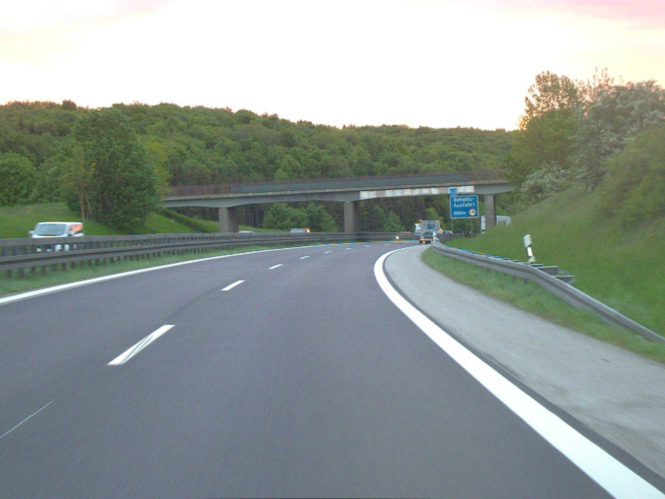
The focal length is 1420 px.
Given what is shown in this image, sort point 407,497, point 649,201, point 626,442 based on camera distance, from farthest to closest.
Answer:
point 649,201
point 626,442
point 407,497

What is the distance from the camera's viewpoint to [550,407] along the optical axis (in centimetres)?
1213

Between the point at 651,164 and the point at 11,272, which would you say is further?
the point at 651,164

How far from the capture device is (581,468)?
9.20 metres

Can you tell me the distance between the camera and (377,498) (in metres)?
8.13

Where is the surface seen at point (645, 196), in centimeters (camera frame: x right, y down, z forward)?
(972, -162, 4444)

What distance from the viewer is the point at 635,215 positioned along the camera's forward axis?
148ft

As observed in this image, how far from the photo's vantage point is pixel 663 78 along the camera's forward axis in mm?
71988

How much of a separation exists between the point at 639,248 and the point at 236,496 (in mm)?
31682

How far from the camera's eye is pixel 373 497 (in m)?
8.11

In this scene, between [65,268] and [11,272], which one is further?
[65,268]

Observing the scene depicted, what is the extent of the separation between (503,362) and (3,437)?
723cm

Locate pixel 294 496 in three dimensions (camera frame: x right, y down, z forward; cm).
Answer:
(-22, 140, 813)

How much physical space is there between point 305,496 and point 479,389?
18.1 ft

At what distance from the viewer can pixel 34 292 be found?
29.7m

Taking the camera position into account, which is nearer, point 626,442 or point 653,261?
point 626,442

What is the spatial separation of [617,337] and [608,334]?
773mm

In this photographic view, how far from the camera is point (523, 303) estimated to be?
27.3m

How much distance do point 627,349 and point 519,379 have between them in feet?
12.3

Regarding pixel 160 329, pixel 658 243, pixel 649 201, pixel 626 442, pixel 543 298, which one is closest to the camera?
pixel 626 442

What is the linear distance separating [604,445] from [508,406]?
6.97ft

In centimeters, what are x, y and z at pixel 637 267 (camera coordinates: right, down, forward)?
(703, 40, 3291)

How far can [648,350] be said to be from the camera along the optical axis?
17023 millimetres
